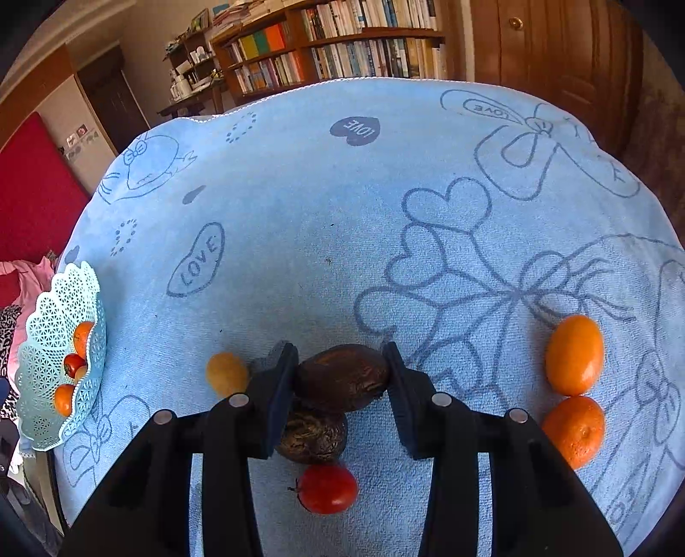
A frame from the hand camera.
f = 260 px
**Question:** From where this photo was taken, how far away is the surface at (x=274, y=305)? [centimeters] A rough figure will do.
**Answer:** The camera is 17 cm from the surface at (x=274, y=305).

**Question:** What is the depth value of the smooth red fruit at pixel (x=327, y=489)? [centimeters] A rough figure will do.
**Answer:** Roughly 9 cm.

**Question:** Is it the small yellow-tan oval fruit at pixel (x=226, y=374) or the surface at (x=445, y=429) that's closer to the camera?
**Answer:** The surface at (x=445, y=429) is nearer.

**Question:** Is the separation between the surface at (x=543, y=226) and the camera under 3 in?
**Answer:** No

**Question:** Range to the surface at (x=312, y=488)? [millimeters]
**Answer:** I'd say 90 mm.

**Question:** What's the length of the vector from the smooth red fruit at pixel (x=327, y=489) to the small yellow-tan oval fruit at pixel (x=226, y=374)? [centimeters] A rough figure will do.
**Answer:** Around 8 cm.

